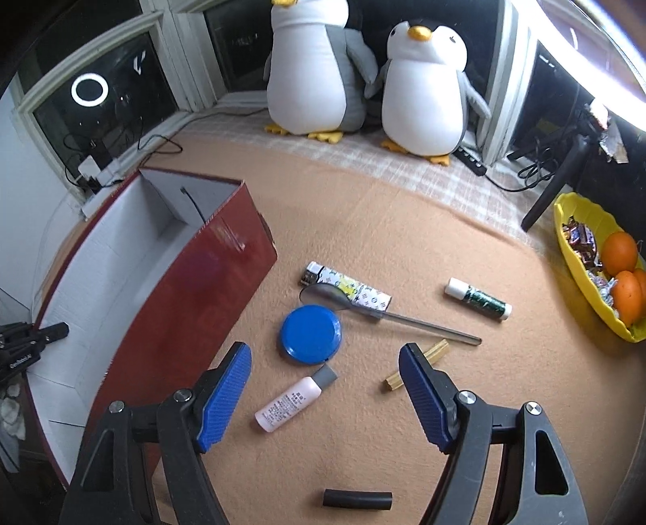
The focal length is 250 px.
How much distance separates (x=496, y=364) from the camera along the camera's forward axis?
0.587 feet

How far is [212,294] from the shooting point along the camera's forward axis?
17.4 centimetres

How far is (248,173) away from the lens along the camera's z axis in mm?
332

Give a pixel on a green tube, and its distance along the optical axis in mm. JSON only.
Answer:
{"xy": [478, 299], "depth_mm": 196}

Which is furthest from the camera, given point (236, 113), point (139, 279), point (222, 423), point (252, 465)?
point (236, 113)

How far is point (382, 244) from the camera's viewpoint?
0.249 m

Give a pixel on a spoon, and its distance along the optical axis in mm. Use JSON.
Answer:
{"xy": [384, 313], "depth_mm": 202}

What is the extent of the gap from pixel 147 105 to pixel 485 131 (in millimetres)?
784

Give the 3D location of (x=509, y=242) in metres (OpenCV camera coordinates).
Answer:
(0.222, -0.047, 0.236)

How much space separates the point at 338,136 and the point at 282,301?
0.926 feet

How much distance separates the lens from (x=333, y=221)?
0.885 feet

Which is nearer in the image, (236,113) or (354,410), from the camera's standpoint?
(354,410)

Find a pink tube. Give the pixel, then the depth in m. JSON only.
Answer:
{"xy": [295, 400], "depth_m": 0.171}

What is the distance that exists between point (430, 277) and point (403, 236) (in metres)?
0.054

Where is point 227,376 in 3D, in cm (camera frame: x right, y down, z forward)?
(-3.6, 3.6, 8.5)

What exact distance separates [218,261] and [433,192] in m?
0.262

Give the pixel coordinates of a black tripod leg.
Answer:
(553, 186)

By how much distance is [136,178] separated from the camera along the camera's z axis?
21.8cm

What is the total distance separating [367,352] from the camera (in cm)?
20.0

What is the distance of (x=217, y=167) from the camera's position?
1.160ft

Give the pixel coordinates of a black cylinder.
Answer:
(357, 500)

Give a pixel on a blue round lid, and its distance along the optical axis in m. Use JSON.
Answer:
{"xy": [311, 335], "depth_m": 0.199}

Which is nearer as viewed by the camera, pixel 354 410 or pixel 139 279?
pixel 354 410
